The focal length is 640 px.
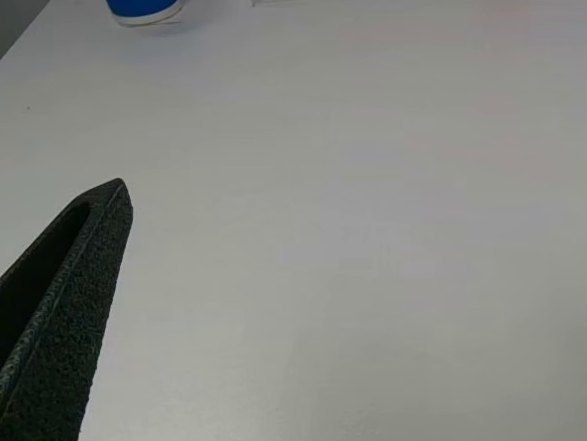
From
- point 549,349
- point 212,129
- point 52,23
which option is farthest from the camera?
point 52,23

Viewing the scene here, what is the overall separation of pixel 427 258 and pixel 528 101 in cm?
14.8

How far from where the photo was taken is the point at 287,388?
252 mm

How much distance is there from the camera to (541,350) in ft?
0.808

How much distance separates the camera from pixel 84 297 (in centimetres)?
10.2

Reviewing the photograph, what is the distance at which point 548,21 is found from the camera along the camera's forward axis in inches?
17.90

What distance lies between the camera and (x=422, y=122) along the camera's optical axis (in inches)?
14.87

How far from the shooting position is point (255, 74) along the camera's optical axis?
1.479ft

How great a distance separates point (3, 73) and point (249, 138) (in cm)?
24.2

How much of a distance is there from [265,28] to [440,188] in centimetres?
24.8

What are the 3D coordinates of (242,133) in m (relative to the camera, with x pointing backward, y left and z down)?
(-0.396, 0.030, -0.053)

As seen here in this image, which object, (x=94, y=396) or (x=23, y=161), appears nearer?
(x=94, y=396)

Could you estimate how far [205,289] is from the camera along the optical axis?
0.982 feet

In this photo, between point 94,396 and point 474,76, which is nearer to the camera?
point 94,396

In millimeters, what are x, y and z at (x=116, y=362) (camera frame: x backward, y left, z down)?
(-274, 74, 59)

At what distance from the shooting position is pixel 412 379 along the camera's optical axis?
245mm

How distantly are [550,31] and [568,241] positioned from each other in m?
0.221

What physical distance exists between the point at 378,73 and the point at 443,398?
0.833ft

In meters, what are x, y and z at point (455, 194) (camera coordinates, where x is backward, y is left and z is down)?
(-0.324, -0.084, -0.014)

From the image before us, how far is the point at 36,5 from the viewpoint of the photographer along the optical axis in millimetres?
791

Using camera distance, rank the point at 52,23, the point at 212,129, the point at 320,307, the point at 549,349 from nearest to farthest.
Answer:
the point at 549,349, the point at 320,307, the point at 212,129, the point at 52,23

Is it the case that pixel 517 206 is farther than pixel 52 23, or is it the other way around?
pixel 52 23

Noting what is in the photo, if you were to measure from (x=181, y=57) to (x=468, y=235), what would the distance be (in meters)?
0.285
